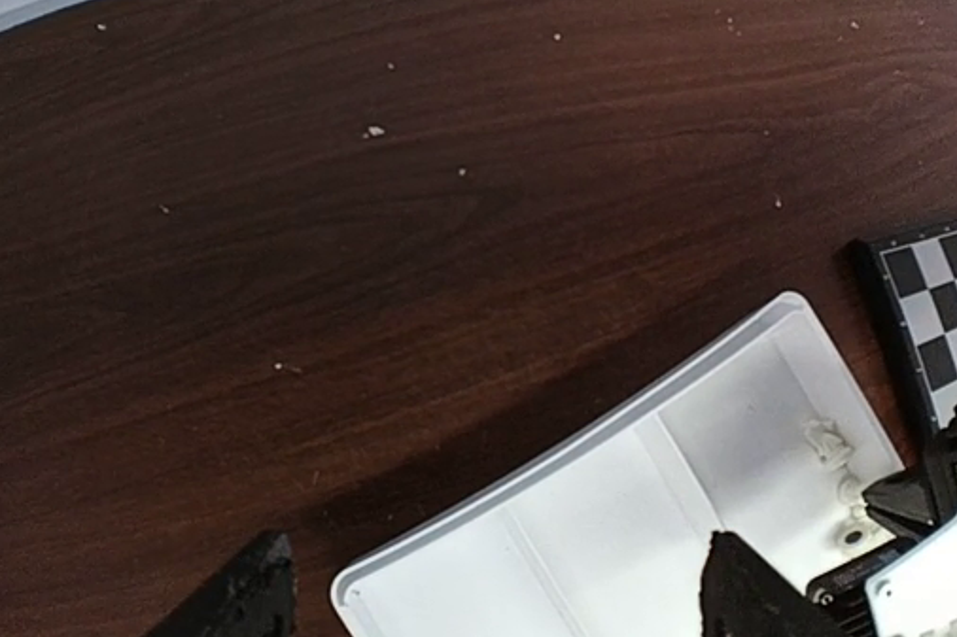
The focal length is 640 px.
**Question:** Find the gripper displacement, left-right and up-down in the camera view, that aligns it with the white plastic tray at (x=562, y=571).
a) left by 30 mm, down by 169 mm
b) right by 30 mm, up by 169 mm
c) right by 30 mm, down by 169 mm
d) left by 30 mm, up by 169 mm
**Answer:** c

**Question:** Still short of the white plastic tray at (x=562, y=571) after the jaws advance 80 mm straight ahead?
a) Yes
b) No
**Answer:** a

